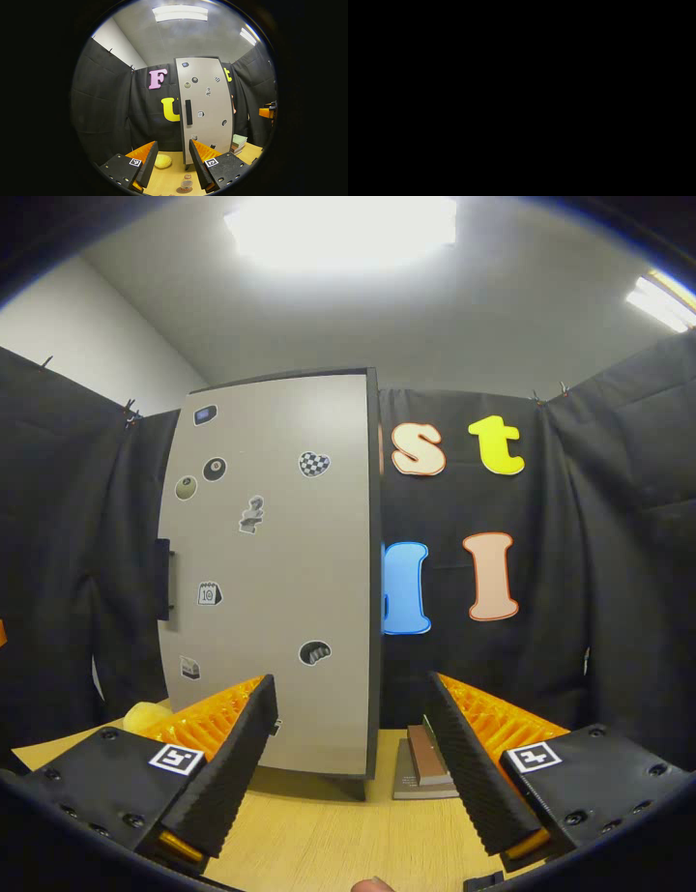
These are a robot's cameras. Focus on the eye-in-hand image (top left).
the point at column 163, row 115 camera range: 1009 millimetres
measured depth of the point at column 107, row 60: 808 millimetres
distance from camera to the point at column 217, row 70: 583 millimetres
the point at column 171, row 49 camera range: 2235 millimetres
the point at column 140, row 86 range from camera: 1222 millimetres
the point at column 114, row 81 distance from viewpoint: 969 millimetres
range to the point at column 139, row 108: 1103 millimetres
